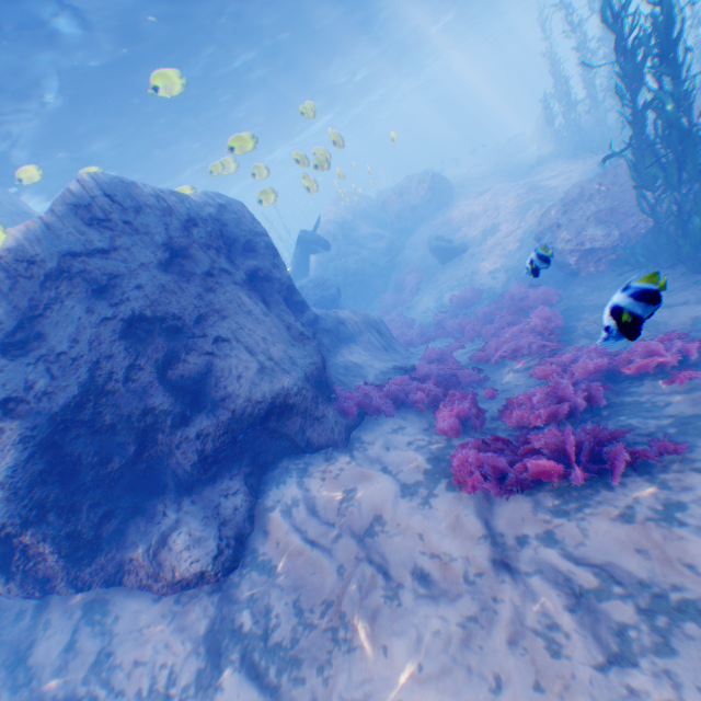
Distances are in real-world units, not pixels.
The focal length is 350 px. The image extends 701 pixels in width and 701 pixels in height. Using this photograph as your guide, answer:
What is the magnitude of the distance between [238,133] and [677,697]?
108ft

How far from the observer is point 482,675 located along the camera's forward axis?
3.29m

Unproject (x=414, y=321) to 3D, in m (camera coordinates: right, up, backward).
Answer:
(3.21, 1.45, -17.56)

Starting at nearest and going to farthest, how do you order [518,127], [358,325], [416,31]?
[358,325] → [416,31] → [518,127]

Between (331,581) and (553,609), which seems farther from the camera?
(331,581)

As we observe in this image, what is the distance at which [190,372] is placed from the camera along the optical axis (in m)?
6.72

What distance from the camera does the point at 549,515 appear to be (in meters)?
4.27

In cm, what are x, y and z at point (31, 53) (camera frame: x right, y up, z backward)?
(-989, 921, -1085)

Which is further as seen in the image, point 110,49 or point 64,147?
point 64,147

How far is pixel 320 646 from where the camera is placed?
14.0 ft

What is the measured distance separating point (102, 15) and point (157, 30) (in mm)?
2278

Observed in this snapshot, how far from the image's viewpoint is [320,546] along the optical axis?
18.1 feet

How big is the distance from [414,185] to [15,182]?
2234 centimetres

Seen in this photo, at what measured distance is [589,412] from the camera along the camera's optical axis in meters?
5.93

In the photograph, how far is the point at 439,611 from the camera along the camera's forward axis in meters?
3.93

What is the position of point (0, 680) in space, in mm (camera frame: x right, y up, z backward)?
(-5203, -4910, -5211)

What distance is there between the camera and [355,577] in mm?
4793

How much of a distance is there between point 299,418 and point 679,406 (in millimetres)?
6234

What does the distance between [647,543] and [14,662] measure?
8.82 meters

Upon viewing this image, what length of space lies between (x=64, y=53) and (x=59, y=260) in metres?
11.1

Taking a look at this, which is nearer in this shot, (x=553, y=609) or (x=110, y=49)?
(x=553, y=609)

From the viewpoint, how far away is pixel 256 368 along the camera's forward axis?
6.96 m

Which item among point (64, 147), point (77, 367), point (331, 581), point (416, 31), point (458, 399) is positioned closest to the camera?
point (331, 581)
